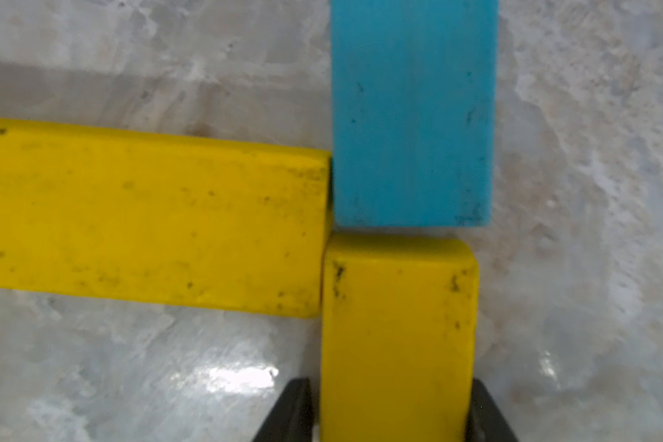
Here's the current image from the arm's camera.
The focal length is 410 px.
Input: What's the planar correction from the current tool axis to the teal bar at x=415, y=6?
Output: Go 0.1 inches right and 3.1 inches up.
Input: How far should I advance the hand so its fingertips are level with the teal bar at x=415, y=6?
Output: About 0.5 inches along the axis.
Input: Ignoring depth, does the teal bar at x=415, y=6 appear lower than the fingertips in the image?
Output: No.
